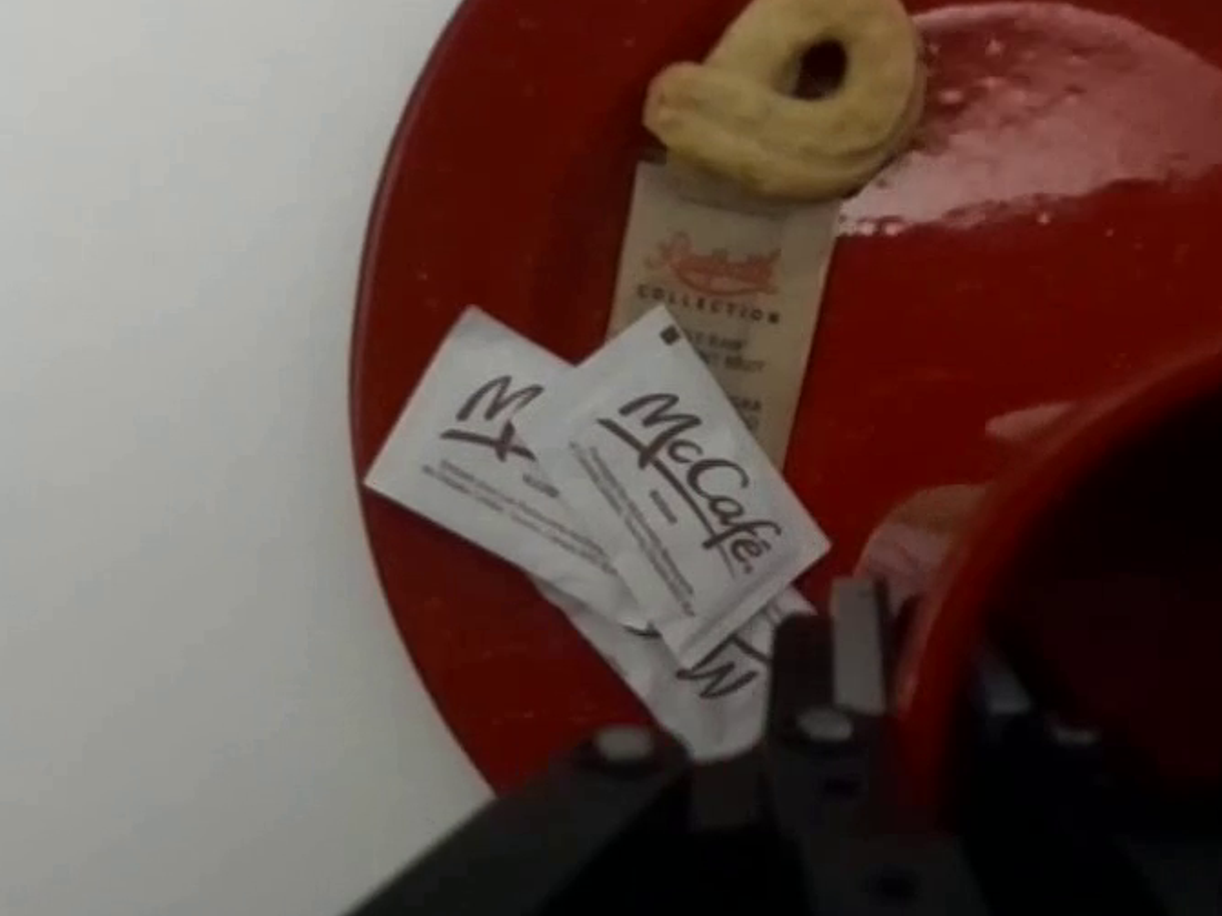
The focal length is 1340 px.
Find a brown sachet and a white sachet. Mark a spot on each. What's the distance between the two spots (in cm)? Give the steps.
Brown sachet: at (725, 292), depth ≈ 27.0 cm
White sachet: at (678, 487), depth ≈ 26.6 cm
Gap across the image ≈ 4.1 cm
Depth gap = 27.0 − 26.6 = 0.4 cm
Straight-line distance = √(gap across the image² + depth gap²) = √(4.1² + 0.4²) = 4.1 cm
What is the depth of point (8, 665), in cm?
30.2
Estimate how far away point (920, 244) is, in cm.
27.0
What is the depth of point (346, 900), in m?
0.303
